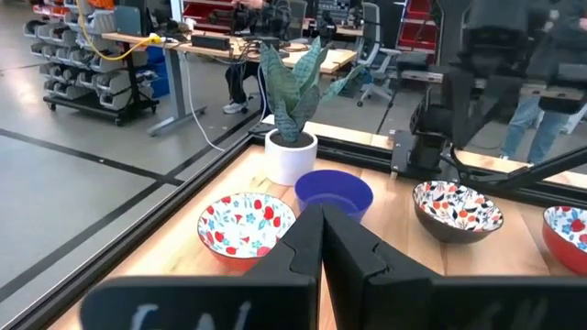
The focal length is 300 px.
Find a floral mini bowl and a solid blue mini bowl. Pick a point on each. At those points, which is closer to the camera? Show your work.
Floral mini bowl: pixel (565, 218), depth ~ 43.9 cm
Solid blue mini bowl: pixel (331, 187), depth ~ 50.5 cm
Compare the depths: 43.9 < 50.5
Closer: floral mini bowl
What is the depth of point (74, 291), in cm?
31.7
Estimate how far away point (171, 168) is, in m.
2.19
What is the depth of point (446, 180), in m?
0.55
